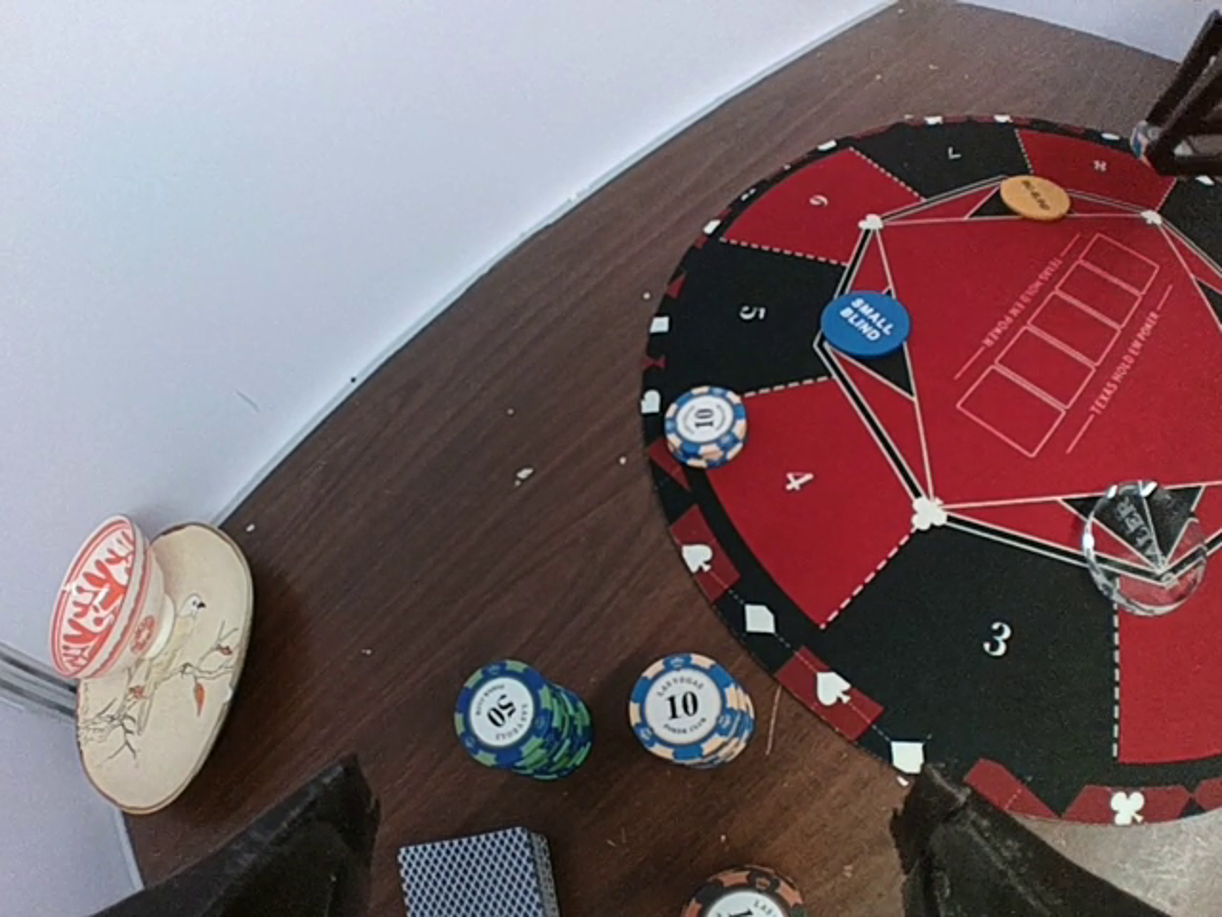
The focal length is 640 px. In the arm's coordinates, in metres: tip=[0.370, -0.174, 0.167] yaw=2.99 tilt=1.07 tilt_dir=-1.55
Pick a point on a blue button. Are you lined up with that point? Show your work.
Blue button: at (863, 323)
Where the gripper would land if it went straight down: (755, 846)
Offset right in the image ≈ 0.084 m
Offset up in the image ≈ 0.245 m
Image right, in the arm's axes = (cos(yaw), sin(yaw)) = (cos(2.99), sin(2.99)) = (-0.989, 0.151)
Image up, in the arm's axes = (-sin(yaw), cos(yaw)) = (-0.151, -0.989)
Move = offset right × image right + offset up × image up = 0.084 × (-0.989, 0.151) + 0.245 × (-0.151, -0.989) = (-0.120, -0.230) m
New position = tip + move = (0.370, -0.174) + (-0.120, -0.230) = (0.250, -0.404) m
Length of the move = √((-0.120)² + (-0.230)²) = 0.259 m
Lined up (within 0.02 m)? 0.259 ≥ 0.02, so no
